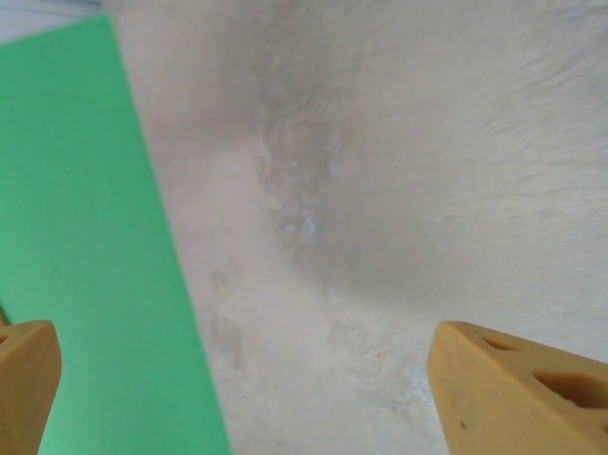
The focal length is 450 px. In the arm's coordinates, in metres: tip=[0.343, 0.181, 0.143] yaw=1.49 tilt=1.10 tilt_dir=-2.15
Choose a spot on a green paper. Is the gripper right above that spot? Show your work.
Green paper: at (27, 125)
Going straight down, the gripper lands at: (566, 270)
Error right in the picture ≈ -0.088 m
Error up in the picture ≈ 0.050 m
Picture right, in the arm's axes = (cos(yaw), sin(yaw)) = (cos(1.49), sin(1.49)) = (0.081, 0.997)
Picture up, in the arm's axes = (-sin(yaw), cos(yaw)) = (-0.997, 0.081)
Move = error right × picture right + error up × picture up = -0.088 × (0.081, 0.997) + 0.050 × (-0.997, 0.081) = (-0.057, -0.084) m
Goal = tip + move = (0.343, 0.181) + (-0.057, -0.084) = (0.286, 0.097) m
Distance to move = √((-0.057)² + (-0.084)²) = 0.102 m
Lined up (within 0.02 m)? 0.102 ≥ 0.02, so no
